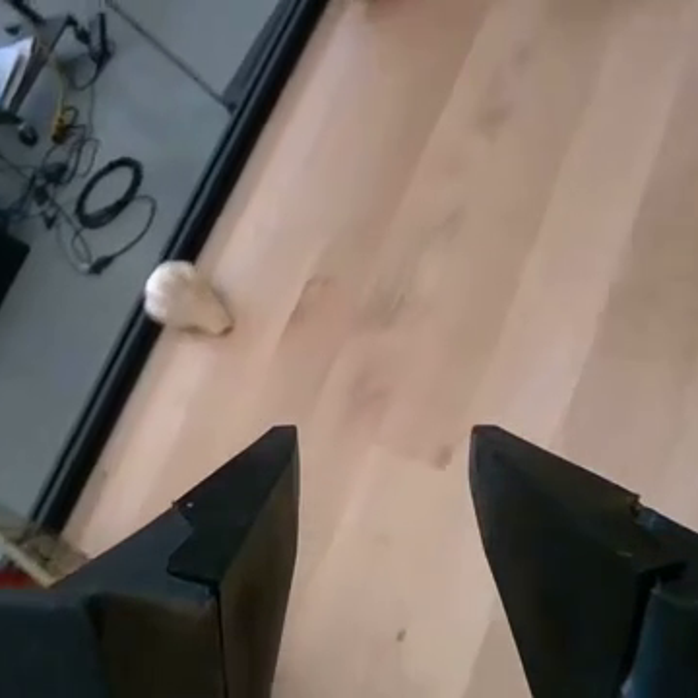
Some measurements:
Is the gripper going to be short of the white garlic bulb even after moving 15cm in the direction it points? Yes.
